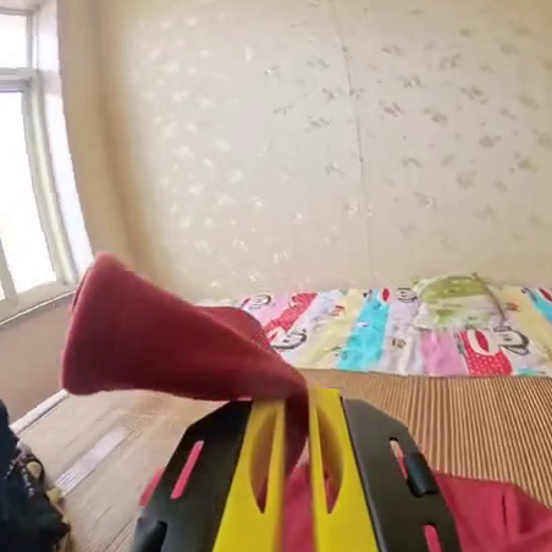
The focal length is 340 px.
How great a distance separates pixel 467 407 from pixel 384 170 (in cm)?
157.9

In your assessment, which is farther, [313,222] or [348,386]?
[313,222]

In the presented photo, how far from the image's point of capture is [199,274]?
2.640 meters

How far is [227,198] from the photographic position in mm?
2436

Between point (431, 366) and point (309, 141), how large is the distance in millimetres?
1623

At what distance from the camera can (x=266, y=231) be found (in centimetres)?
236.1

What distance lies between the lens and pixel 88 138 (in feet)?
8.631

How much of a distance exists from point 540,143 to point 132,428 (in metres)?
2.432

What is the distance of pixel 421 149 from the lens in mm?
1896

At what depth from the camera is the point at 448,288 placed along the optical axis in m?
1.644

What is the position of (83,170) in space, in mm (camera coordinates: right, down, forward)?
(-1511, -949, 2562)

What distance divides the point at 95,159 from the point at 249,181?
1394 mm

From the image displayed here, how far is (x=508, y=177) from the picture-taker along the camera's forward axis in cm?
171.6

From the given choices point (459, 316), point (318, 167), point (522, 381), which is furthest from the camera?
point (318, 167)

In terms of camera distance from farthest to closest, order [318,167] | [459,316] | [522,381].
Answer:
[318,167] > [459,316] > [522,381]

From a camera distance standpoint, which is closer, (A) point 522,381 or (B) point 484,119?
(A) point 522,381

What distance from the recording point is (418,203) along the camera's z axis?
1949 mm

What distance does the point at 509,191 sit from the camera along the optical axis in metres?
1.723

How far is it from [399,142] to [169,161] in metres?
1.627

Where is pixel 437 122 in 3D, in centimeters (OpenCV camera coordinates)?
(89.3, -94.9, 183.8)

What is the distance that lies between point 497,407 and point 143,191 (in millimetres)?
2780

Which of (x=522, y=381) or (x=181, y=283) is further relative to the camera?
(x=181, y=283)

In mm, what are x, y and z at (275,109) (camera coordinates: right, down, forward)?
(-11, -1105, 2202)
